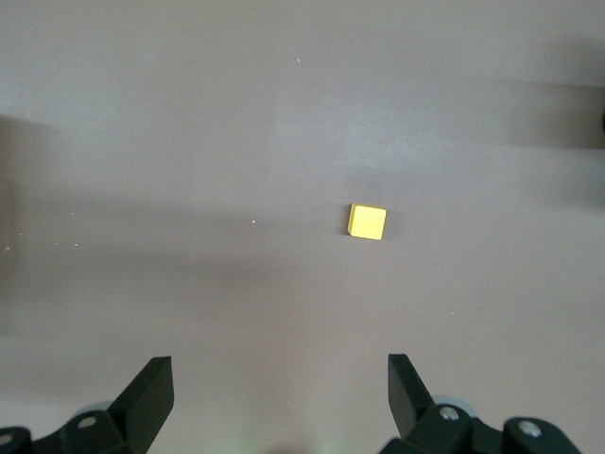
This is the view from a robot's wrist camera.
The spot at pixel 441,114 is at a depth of 60.3 cm.
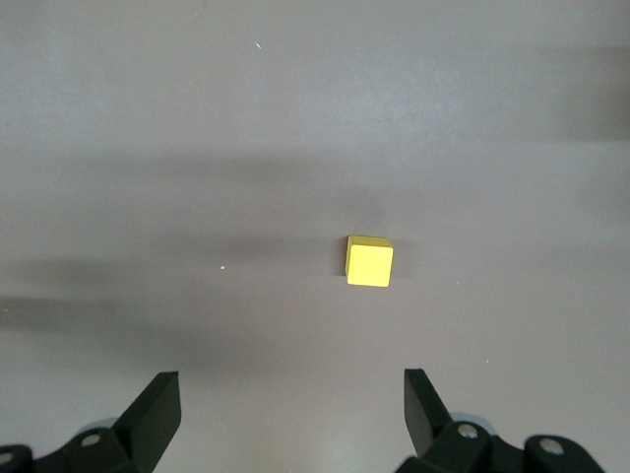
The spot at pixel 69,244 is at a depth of 50.0 cm.
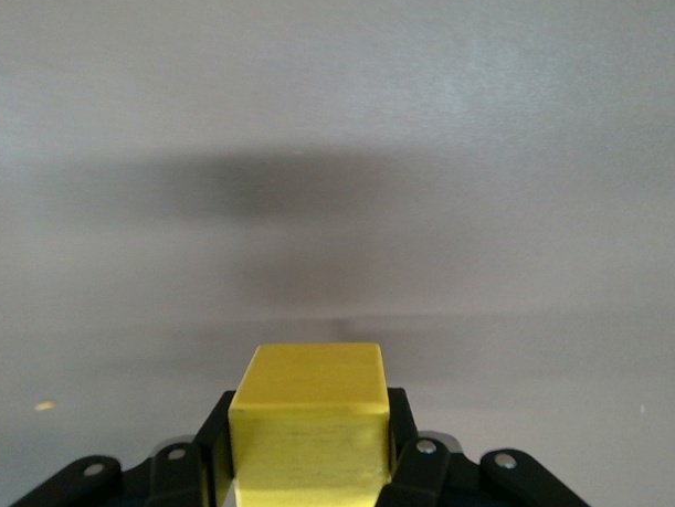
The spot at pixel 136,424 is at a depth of 23.3 cm.
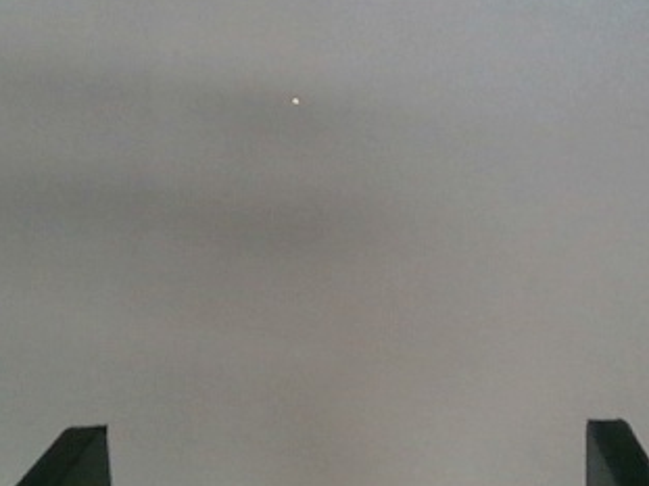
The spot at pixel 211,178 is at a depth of 64.0 cm.
